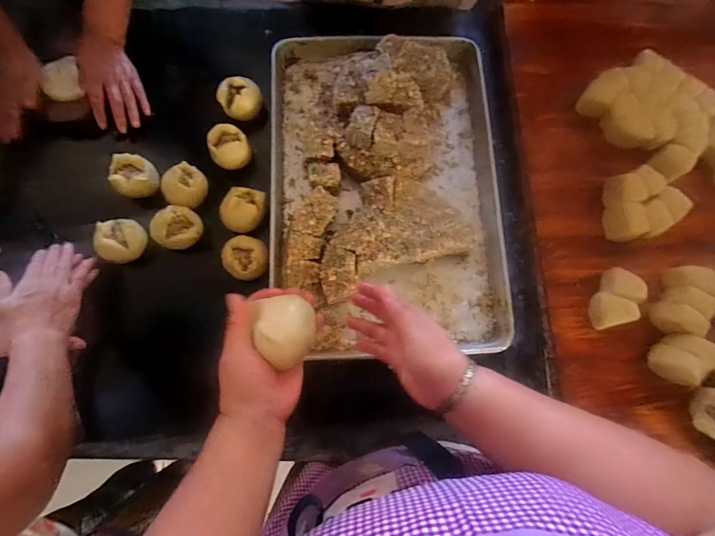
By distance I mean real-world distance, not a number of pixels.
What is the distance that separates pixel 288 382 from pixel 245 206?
1.145ft

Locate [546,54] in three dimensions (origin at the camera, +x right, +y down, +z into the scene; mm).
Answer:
(435, -490, 795)

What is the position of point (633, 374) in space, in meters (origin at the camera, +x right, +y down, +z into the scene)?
(0.458, 0.176, 0.575)

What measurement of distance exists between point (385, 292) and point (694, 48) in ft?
3.566

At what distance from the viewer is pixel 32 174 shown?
654 millimetres

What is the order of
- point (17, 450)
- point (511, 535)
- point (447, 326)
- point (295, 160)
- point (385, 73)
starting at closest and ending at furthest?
point (511, 535)
point (17, 450)
point (385, 73)
point (447, 326)
point (295, 160)

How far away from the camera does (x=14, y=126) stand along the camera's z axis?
0.628 m

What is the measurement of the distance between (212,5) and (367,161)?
54.0 cm

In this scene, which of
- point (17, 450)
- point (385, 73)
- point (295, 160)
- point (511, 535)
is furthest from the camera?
point (295, 160)

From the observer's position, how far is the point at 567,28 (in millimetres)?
763

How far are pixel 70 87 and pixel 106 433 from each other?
2.083 feet

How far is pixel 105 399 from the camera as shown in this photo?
23.77 inches

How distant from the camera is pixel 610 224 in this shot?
617 millimetres

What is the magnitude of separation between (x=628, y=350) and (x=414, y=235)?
401 millimetres

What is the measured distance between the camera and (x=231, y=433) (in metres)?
0.311

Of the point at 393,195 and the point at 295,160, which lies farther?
the point at 295,160

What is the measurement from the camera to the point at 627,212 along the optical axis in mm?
594

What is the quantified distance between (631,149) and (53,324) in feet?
3.298

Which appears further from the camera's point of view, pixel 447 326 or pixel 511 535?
pixel 447 326

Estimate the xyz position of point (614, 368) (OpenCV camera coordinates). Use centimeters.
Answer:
(43.0, 16.9, 58.1)

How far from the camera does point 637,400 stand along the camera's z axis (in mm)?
576

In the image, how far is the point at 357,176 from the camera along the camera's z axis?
2.093ft
